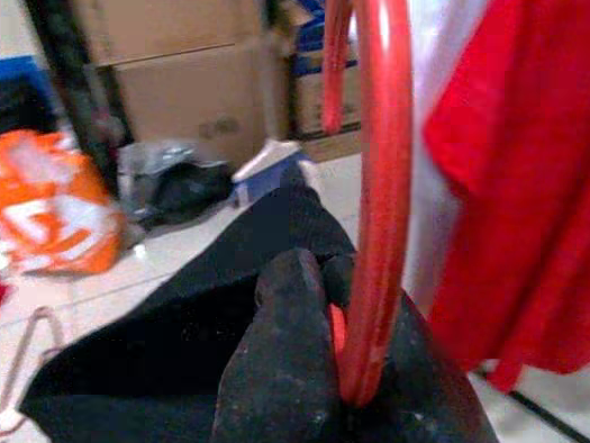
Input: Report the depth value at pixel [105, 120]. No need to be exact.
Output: around 117 centimeters
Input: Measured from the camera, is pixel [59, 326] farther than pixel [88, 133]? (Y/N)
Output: N
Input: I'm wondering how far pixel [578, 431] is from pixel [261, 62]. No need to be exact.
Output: around 100 centimeters
